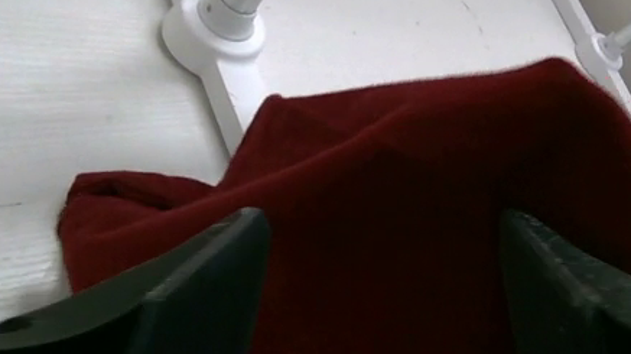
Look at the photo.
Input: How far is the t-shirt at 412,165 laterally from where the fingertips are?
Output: right by 0.9 centimeters
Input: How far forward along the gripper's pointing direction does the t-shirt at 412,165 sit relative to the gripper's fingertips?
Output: about 1.1 centimeters
